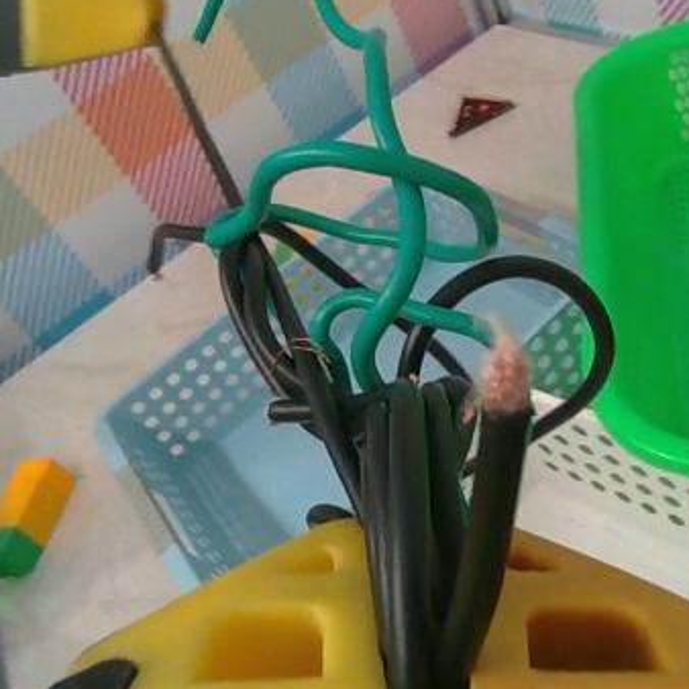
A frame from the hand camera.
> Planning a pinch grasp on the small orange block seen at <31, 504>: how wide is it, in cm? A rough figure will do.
About 4cm
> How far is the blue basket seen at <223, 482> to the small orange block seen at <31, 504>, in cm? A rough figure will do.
About 15cm
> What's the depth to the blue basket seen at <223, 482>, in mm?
About 552mm
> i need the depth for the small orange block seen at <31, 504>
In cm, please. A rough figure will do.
About 57cm
